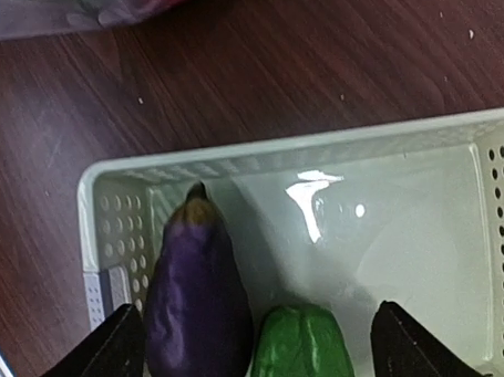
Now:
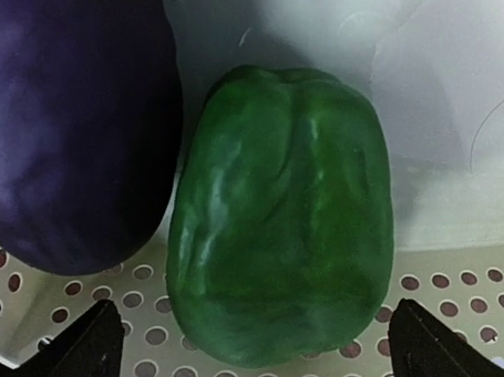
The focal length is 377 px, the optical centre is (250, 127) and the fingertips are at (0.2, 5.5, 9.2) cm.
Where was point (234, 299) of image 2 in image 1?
out of view
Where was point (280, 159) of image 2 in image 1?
[297, 339]
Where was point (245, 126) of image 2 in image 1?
[282, 328]
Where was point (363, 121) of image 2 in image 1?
[330, 321]
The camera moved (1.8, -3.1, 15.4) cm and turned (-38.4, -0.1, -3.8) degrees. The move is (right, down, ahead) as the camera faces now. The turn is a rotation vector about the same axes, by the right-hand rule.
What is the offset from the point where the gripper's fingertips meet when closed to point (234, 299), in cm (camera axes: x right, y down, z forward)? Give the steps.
Match in image 1: out of view, so can't triangulate
Depth: about 8.8 cm
Right of the camera: about -0.4 cm
Down from the camera: about 4.3 cm
Offset = (right, down, depth) - fingertips = (-0.4, 4.3, 8.8) - (0.2, 5.5, 9.2) = (-0.6, -1.2, -0.4) cm
Is that point where the fingertips would close? maybe
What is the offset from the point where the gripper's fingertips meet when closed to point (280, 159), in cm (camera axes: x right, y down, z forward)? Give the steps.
Match in image 1: (297, 339)
Lens distortion: too large to triangulate
Depth: about 8.3 cm
Right of the camera = (x - centre x) * depth / focal length = (280 - 250) * 8.3 / 377 = 0.7 cm
Down from the camera = (y - centre y) * depth / focal length = (159 - 127) * 8.3 / 377 = 0.7 cm
Offset = (right, down, depth) - fingertips = (0.7, 0.7, 8.3) - (0.2, 5.5, 9.2) = (0.5, -4.8, -0.9) cm
Is that point where the fingertips would close? no
